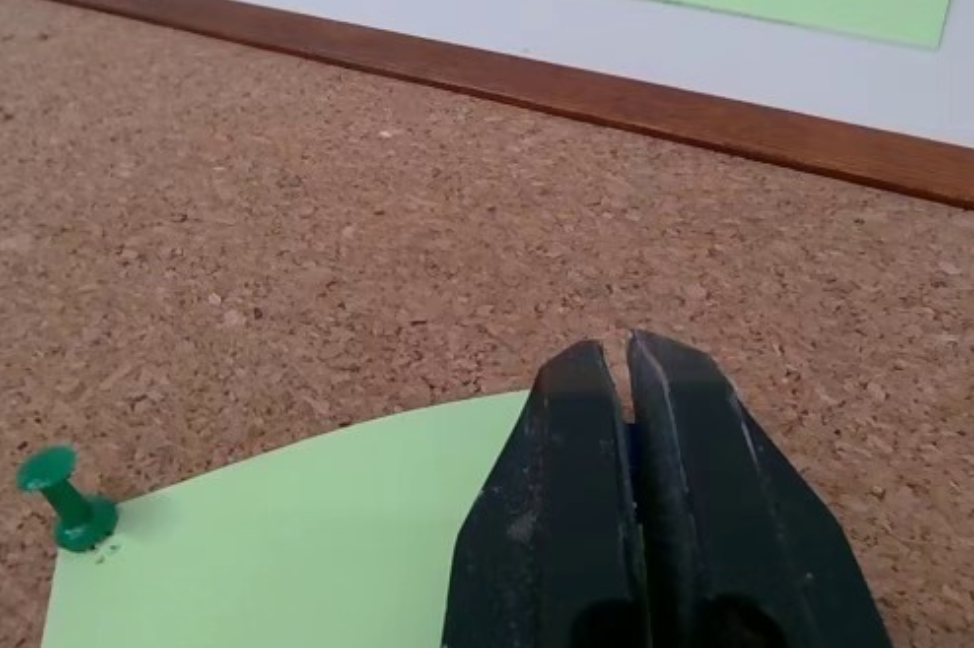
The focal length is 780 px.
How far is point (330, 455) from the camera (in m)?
0.109
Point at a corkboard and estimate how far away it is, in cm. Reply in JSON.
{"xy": [208, 253], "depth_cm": 14.2}
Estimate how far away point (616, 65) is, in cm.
21.5
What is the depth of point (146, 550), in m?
0.098
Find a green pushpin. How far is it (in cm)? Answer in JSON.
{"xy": [85, 517], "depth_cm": 9.9}
